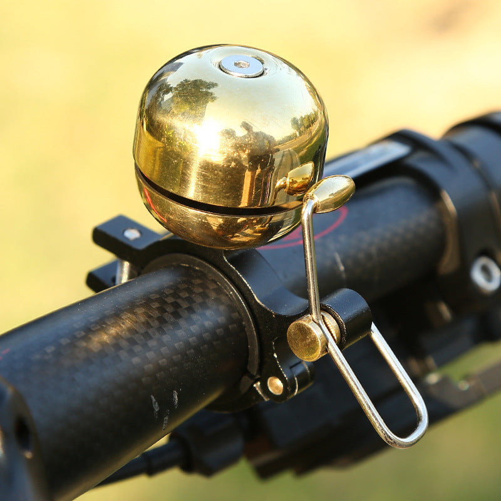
Prompt: Give me the width of the curved metal lever at x=329, y=202, please. Reply in plain English.
Response: Probably around 17 millimeters.

Prompt: The curved metal lever at x=329, y=202, length end to end? Reply in plain English.
Response: Probably 58 millimeters.

Prompt: Looking at this photo, what's the depth of the silver screw at x=242, y=66? Reply in plain English.
Response: 245 millimeters from the camera.

Prompt: How far does the camera sit from the curved metal lever at x=329, y=202? Reply in plain English.
Response: About 246 millimeters from the camera.

